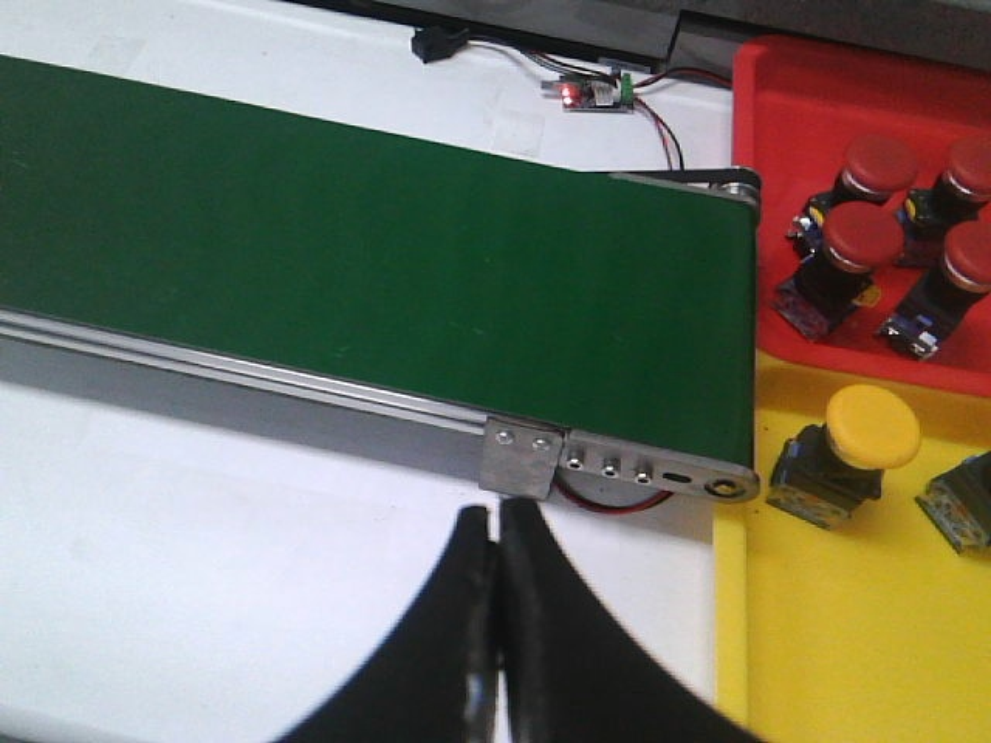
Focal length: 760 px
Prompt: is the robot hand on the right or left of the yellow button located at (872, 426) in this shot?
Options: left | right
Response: left

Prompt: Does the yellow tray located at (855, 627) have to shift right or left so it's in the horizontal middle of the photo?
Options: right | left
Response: left

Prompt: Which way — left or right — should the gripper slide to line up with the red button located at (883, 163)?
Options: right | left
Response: right

